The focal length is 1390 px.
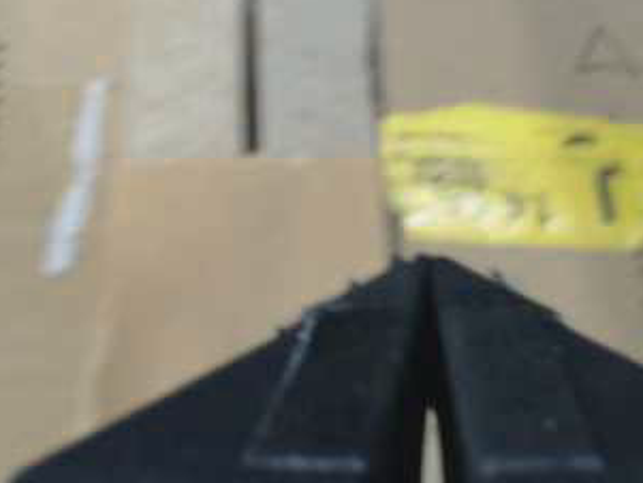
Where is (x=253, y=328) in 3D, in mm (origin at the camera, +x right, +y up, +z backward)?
(-12, -15, -248)

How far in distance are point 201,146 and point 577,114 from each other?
0.262 feet

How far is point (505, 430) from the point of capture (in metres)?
0.103

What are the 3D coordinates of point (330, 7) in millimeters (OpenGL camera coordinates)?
(2, 51, -301)

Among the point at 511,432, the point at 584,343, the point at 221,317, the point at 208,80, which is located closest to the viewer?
the point at 511,432

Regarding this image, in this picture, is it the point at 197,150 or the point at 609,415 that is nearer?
the point at 609,415

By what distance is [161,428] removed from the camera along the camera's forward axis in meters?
0.107

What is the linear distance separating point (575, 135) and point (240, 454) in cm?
19.9

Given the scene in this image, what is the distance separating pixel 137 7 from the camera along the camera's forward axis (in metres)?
0.297

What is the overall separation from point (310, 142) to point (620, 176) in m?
0.064

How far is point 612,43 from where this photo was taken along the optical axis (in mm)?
307

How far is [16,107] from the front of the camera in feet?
0.927

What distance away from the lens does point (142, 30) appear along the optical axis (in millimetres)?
293

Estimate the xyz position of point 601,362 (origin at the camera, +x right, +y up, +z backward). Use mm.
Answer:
(24, -11, -120)

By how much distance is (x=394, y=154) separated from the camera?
27.7cm

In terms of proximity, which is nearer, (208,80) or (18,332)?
(18,332)

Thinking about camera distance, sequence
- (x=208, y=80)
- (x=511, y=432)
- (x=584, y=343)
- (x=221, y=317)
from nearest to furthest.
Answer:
1. (x=511, y=432)
2. (x=584, y=343)
3. (x=221, y=317)
4. (x=208, y=80)

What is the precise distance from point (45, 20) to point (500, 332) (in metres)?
0.193

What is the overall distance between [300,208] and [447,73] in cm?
5.0

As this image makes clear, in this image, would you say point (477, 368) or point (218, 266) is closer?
point (477, 368)

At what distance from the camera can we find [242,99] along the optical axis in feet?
0.938

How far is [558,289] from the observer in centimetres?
26.3

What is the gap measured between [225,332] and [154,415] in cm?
13.7
